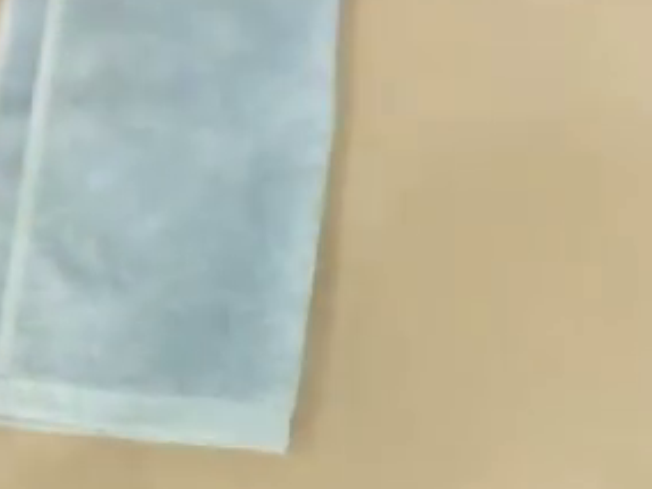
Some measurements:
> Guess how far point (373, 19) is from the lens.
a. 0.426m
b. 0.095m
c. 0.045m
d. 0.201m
a. 0.426m
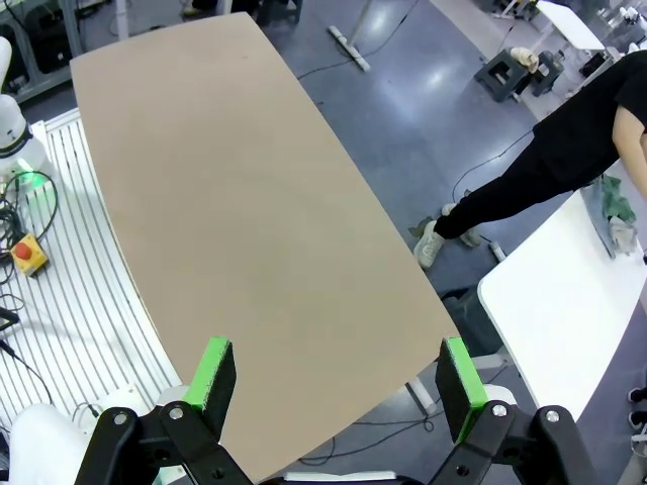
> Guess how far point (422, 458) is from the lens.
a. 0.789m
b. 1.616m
b. 1.616m
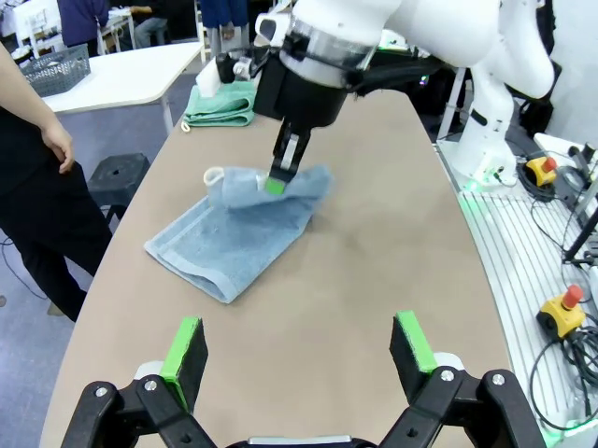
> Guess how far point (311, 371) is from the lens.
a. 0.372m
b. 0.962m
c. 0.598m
a. 0.372m
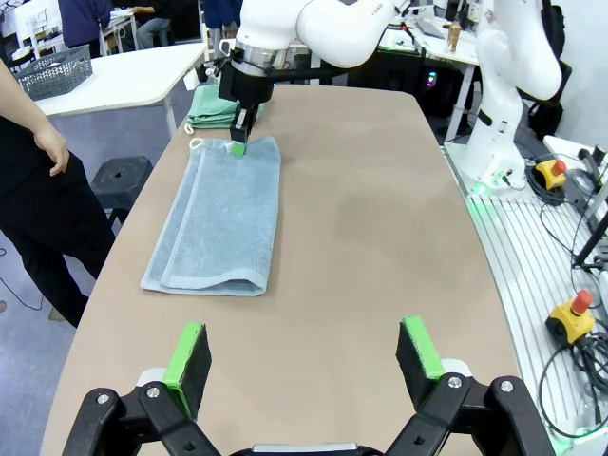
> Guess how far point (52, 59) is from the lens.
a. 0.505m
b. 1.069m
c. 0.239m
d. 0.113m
b. 1.069m
